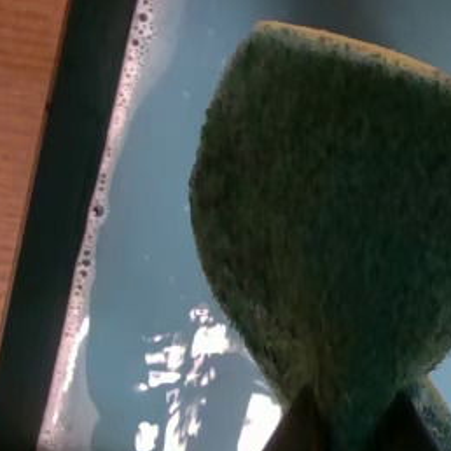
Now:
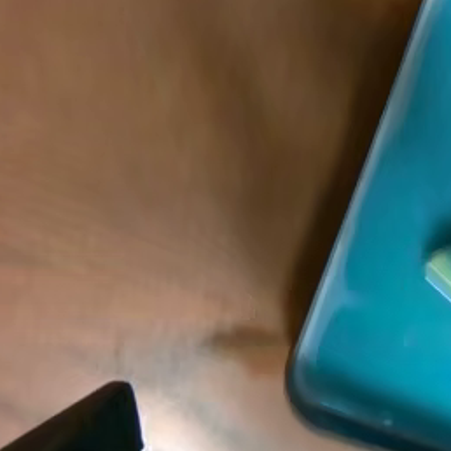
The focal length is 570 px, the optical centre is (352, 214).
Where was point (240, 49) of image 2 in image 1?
out of view
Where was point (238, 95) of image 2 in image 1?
out of view
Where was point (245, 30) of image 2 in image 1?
out of view
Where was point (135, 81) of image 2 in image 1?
out of view
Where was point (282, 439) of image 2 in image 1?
out of view
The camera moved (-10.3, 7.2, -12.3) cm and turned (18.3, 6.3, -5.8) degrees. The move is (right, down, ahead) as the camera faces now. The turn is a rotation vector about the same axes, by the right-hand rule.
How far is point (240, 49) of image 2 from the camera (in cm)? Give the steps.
Match in image 1: out of view, so can't triangulate
Depth ≈ 30.3 cm
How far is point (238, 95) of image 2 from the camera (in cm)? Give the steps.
Match in image 1: out of view, so can't triangulate
Depth ≈ 29.9 cm
